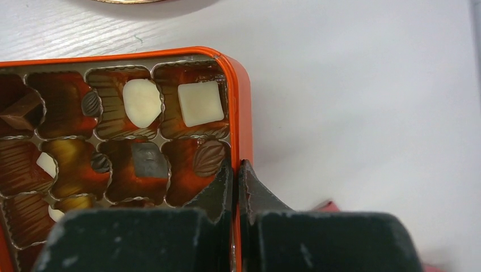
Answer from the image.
Is the right half of the image free of the part of the orange box seen at (52, 130)?

Yes.

Between saying the orange box seen at (52, 130) is on the photo's right and saying it is on the photo's left, which is accurate, the first or the second?

The second.

